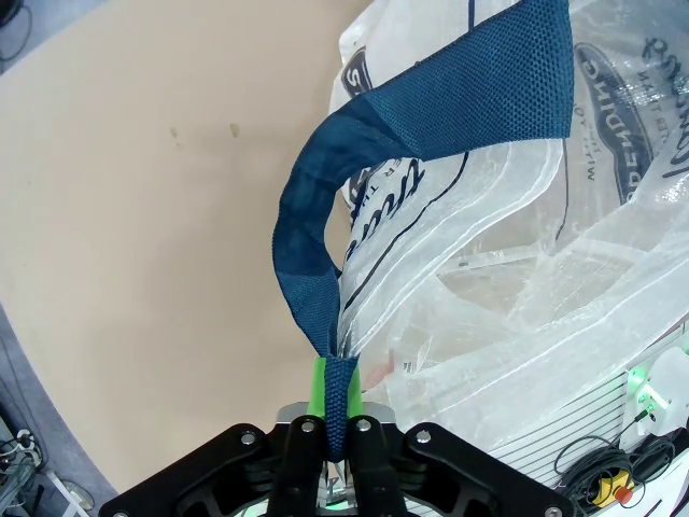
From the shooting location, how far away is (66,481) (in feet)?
4.814

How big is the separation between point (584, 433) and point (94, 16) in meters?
1.009

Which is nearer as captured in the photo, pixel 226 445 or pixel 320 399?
pixel 226 445

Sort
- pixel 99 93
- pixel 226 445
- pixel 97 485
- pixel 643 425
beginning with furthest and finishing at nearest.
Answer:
pixel 97 485 > pixel 643 425 > pixel 99 93 > pixel 226 445

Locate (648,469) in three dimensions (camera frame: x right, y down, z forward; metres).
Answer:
(0.726, 0.489, 0.628)

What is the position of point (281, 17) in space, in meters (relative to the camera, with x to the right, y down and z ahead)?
(-0.057, -0.224, 0.305)

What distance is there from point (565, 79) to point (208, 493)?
0.130 meters

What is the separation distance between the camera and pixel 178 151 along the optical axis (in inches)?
12.98

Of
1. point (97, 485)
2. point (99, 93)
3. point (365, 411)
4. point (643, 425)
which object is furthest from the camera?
point (97, 485)

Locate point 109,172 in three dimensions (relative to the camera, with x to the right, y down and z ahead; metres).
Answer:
(-0.230, -0.089, 0.328)

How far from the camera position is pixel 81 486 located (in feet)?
4.844

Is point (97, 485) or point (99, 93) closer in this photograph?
point (99, 93)

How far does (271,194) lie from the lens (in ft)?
1.139

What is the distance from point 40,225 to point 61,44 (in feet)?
0.648

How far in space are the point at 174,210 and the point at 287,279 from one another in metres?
0.258

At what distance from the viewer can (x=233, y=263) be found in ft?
1.183

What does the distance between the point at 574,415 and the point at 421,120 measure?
2.403 feet

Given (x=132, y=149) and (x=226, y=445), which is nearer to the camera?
(x=226, y=445)

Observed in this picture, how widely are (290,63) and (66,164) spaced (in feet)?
0.816

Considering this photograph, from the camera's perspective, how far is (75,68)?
0.296 m

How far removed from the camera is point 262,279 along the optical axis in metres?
0.367

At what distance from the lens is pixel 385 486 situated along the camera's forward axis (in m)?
0.077

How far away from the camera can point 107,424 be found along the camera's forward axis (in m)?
0.400
